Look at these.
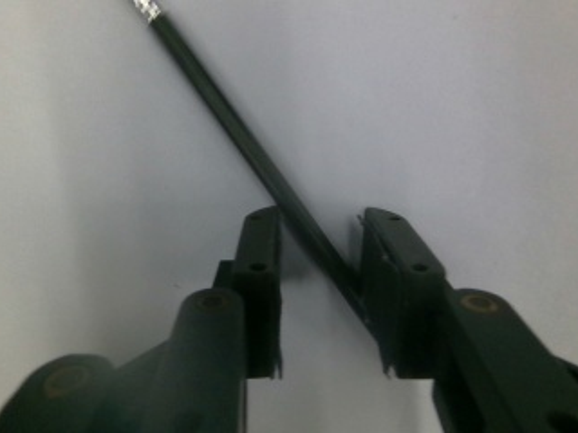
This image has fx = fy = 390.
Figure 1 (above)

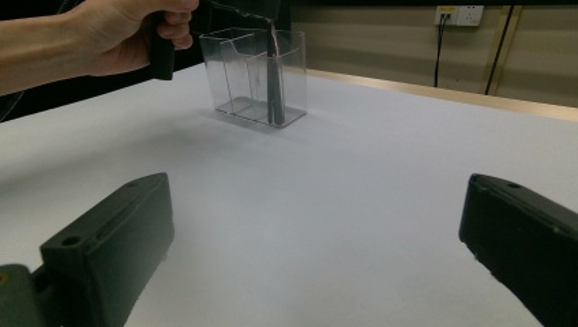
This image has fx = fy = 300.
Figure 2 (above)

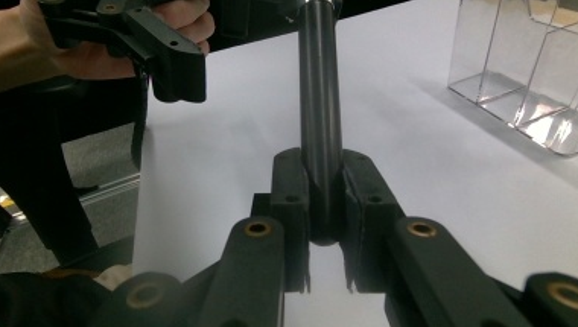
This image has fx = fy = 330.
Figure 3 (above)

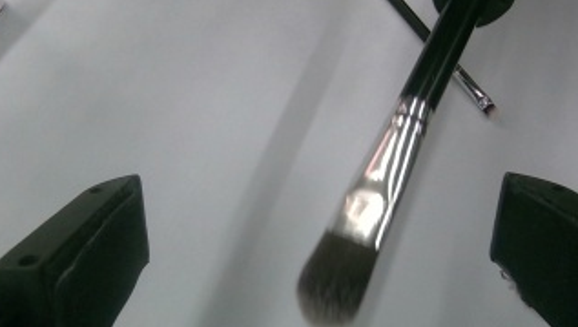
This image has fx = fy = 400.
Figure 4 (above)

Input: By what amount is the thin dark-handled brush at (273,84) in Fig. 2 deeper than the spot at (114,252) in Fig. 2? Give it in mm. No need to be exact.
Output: It's 270 mm deeper.
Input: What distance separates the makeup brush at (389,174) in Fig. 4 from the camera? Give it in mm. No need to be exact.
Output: Depth: 112 mm.
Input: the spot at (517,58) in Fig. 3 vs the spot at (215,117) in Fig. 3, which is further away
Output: The spot at (215,117) in Fig. 3 is the more distant one.
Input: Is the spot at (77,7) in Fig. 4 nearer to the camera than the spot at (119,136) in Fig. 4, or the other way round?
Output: Pretty sure it's the spot at (119,136) in Fig. 4.
